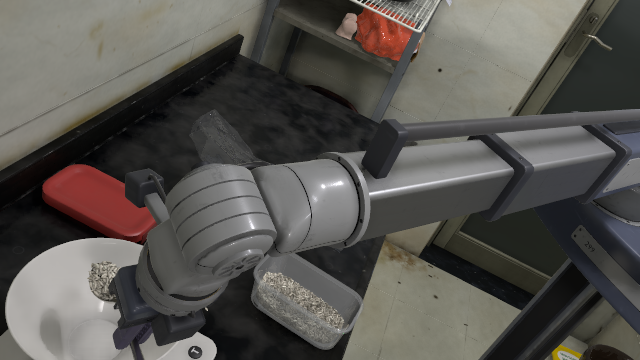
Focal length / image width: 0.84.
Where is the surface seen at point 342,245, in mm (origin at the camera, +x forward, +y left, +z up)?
(422, -18, -51)

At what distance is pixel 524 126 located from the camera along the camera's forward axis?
20.45 inches

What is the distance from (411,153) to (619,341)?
77.74 inches

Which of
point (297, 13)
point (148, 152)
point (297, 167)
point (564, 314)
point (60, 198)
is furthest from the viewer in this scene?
point (297, 13)

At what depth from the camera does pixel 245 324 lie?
0.76 meters

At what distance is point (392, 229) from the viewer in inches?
18.07

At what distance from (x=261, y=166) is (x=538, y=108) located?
5.858ft

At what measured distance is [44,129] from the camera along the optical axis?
0.81 m

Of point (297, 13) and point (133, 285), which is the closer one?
point (133, 285)

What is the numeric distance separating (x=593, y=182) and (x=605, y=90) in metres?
1.40

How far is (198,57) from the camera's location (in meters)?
1.22

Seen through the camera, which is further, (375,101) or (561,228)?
(375,101)

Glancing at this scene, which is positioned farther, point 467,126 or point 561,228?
point 561,228

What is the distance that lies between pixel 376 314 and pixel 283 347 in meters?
1.23

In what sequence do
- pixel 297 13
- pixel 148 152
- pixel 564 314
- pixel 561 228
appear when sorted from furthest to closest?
pixel 297 13 > pixel 564 314 > pixel 148 152 > pixel 561 228

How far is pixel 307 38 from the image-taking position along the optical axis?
1.96 m

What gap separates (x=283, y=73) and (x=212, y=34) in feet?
2.52

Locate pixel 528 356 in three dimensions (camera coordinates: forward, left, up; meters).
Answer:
(1.251, -0.485, -0.410)

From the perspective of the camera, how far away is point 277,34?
5.814ft

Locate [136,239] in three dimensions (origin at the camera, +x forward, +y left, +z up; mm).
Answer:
(790, 269, -87)

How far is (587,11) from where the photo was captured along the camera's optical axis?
69.70 inches

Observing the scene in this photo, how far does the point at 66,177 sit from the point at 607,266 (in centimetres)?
83.9

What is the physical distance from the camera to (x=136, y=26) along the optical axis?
913 mm
